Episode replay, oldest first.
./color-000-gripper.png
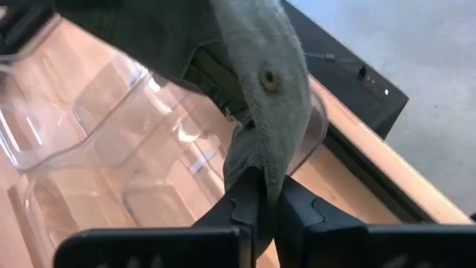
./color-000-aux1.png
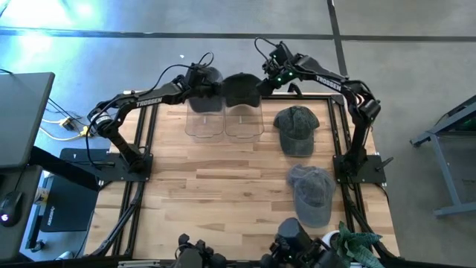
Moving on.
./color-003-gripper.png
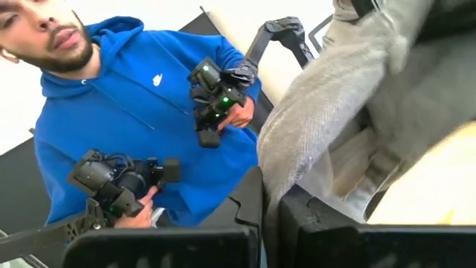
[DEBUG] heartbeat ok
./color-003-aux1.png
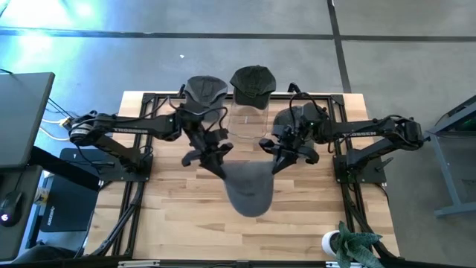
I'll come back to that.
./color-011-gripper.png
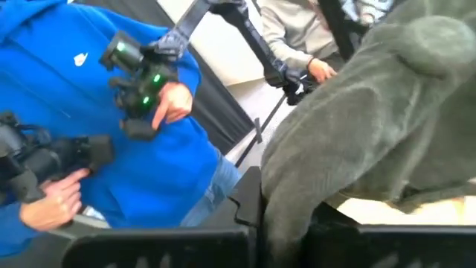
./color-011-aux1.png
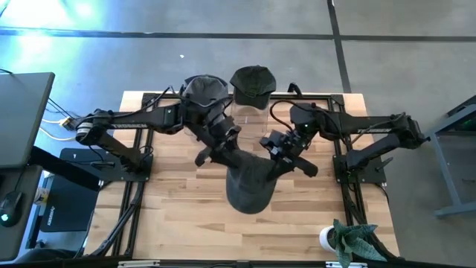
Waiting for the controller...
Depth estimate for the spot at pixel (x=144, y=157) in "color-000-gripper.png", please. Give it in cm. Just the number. 32.6
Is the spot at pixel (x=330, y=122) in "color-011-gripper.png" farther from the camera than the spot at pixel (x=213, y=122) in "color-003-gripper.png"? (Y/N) N
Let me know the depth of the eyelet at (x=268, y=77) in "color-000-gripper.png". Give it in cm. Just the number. 8.6
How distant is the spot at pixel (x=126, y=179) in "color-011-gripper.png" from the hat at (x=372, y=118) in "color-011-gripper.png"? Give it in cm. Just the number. 70.5
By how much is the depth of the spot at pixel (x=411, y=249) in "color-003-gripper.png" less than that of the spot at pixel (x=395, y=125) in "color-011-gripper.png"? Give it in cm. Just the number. 4.1
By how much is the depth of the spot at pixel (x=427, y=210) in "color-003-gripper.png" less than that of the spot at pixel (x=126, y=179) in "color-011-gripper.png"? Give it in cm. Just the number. 23.6
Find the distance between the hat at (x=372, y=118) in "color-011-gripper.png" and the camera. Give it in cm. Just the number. 7.4
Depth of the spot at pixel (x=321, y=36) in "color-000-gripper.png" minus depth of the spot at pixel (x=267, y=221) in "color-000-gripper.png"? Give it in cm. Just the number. 57.6
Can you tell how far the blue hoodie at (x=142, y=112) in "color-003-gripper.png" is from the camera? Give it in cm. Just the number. 68.2
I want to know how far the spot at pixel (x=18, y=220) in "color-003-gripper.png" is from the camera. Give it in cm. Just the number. 153.7
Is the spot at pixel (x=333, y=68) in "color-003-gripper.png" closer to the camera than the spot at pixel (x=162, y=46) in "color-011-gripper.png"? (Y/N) Y
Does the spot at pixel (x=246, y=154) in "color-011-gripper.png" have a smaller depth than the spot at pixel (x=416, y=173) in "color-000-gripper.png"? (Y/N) N
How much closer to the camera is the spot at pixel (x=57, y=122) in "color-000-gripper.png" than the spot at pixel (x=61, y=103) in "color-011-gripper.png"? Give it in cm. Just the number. 18.7
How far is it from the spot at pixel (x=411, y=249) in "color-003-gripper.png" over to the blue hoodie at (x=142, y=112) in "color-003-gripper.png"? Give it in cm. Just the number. 72.1
